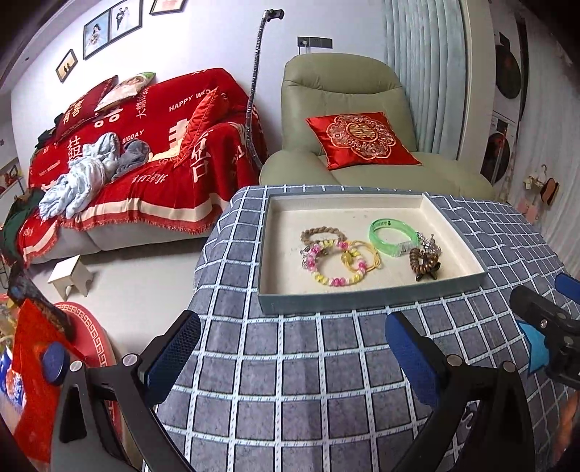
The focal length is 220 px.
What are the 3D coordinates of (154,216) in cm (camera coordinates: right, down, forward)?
(-60.9, -14.2, 84.9)

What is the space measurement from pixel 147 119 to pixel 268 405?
1652 mm

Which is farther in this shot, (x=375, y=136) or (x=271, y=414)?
(x=375, y=136)

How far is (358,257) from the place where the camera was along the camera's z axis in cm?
27.4

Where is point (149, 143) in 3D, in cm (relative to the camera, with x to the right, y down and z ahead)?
(-94.2, -68.7, 113.0)

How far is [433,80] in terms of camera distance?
0.800 meters

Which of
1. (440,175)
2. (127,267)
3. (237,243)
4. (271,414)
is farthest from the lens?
(127,267)

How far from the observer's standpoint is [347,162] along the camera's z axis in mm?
812

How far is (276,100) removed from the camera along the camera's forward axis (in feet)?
4.312

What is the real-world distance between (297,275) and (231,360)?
5.01 inches

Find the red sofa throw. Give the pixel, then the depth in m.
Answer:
[152, 153], 1.153 m

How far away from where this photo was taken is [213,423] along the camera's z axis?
0.466ft

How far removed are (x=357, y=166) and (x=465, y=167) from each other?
572 millimetres

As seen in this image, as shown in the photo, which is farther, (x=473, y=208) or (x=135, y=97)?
(x=135, y=97)

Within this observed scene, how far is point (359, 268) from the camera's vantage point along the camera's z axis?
0.264 metres

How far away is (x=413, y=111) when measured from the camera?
3.521 feet

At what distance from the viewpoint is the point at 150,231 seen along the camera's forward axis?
3.028 feet

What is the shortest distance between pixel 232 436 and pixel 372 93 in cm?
145.4
